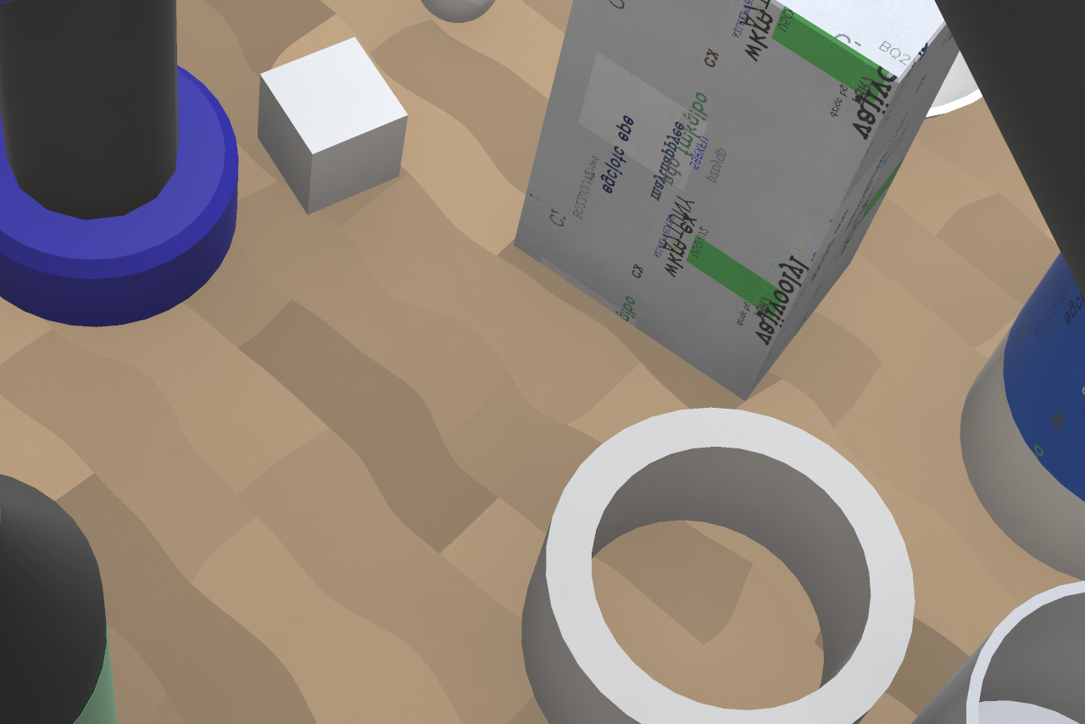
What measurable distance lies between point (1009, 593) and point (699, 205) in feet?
0.499

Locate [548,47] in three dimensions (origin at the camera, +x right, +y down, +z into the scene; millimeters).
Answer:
(2, -105, 686)

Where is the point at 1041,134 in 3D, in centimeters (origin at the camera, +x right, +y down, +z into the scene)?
(3.3, -1.5, 13.8)

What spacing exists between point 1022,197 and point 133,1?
1.033ft

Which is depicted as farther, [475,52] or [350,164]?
[475,52]

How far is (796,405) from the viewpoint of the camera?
24.87 inches

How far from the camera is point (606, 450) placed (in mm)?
560

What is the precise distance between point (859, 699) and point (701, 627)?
6.8 centimetres

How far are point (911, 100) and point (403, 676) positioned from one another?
0.209m

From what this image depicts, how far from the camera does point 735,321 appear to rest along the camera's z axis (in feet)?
1.974

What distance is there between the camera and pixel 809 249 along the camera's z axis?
21.90 inches

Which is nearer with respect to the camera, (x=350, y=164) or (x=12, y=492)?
(x=12, y=492)

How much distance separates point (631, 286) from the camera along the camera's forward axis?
62.1 centimetres

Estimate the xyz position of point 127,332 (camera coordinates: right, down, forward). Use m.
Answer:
(-0.123, -0.009, 0.611)

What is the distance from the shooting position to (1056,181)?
0.139 metres

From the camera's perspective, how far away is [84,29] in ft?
1.685

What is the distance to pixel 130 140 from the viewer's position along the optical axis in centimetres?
56.1

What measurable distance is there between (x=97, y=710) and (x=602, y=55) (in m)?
0.218

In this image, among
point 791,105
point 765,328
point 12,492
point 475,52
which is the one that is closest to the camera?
point 12,492

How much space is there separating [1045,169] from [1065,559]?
1.610 ft

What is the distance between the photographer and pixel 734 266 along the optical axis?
582 mm

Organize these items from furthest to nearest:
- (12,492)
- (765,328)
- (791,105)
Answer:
(765,328) → (791,105) → (12,492)
